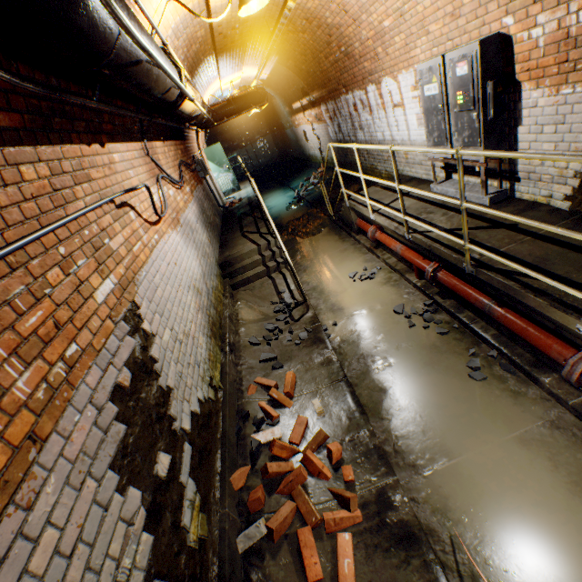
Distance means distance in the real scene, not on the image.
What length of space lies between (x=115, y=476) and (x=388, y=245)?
501 centimetres

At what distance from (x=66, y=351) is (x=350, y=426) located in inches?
105

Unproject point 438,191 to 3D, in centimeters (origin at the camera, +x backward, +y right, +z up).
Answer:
(-504, 256, 173)

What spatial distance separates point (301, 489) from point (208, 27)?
24.3ft

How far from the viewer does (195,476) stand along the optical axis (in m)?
2.29

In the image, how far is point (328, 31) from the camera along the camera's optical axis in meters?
5.84

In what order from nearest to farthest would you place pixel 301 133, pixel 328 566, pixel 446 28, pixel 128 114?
pixel 328 566, pixel 128 114, pixel 446 28, pixel 301 133

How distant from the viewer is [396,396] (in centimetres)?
336

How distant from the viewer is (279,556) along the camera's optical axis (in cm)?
224

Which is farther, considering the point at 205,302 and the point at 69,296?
the point at 205,302

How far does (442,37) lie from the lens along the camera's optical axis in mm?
3889

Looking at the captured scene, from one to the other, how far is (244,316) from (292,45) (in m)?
7.04

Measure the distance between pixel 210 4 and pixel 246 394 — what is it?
5596mm

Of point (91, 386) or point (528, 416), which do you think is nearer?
point (91, 386)

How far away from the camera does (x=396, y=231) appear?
4.72 m

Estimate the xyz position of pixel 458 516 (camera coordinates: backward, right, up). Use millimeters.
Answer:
(-2326, 1341, -1806)

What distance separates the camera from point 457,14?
3494 millimetres

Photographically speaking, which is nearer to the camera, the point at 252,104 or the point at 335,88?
the point at 335,88

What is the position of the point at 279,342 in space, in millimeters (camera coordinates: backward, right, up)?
(-4633, -181, -818)

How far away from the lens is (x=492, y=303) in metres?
3.26

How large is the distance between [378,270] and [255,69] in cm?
939

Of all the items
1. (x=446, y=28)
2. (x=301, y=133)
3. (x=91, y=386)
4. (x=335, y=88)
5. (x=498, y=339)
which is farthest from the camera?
(x=301, y=133)

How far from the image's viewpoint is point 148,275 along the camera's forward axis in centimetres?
295
